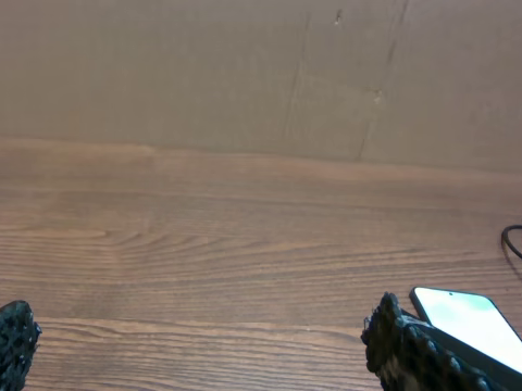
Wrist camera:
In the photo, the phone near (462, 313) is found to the right of the gripper.
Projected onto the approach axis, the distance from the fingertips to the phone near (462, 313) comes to 17.2 centimeters.
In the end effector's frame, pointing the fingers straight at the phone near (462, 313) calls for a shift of 23.5 centimeters to the right and 16.7 centimeters down.
